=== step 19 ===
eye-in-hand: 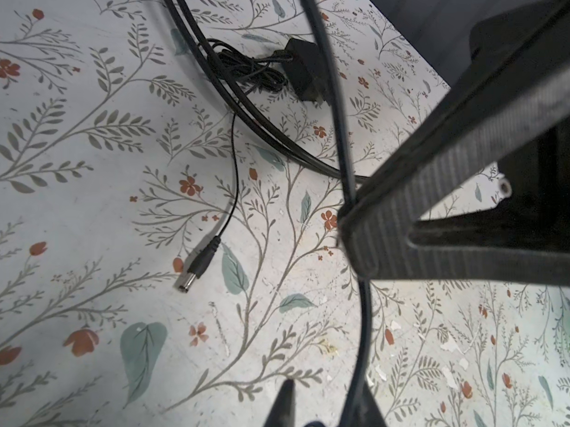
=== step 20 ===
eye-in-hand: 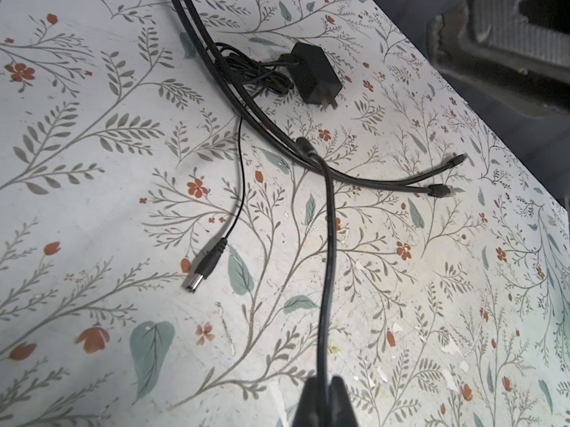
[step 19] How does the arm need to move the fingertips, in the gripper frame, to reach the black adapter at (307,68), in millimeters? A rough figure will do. Left: 11 millimeters, up: 72 millimeters and forward: 253 millimeters
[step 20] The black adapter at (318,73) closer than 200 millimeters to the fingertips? No
